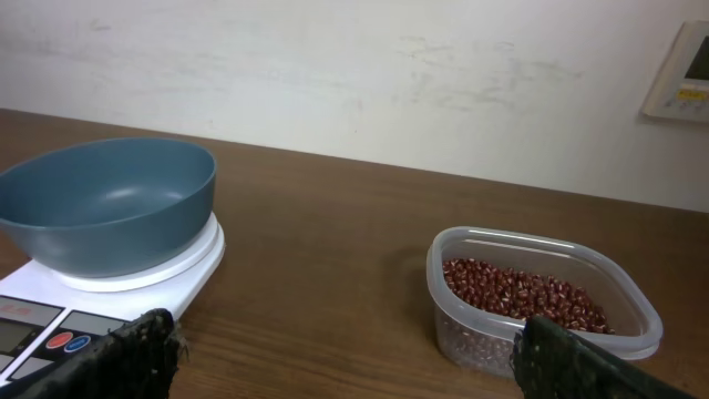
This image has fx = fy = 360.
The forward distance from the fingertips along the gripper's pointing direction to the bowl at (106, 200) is 0.26 meters.
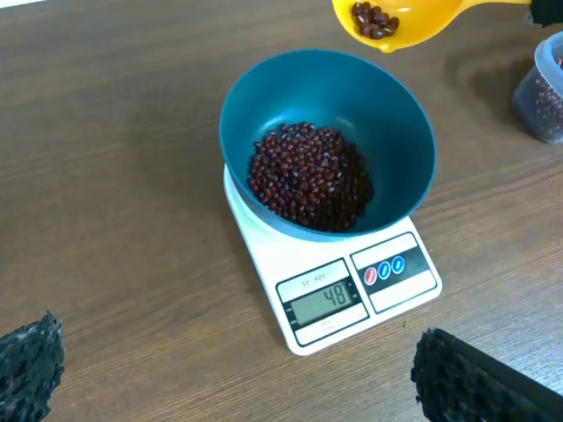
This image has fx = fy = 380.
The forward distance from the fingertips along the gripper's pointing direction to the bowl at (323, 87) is 0.30 meters.
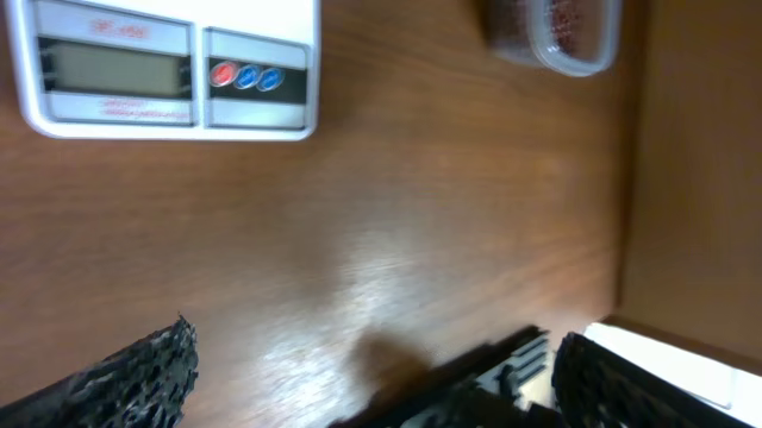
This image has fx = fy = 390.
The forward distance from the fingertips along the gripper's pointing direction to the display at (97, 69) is 0.13 meters.
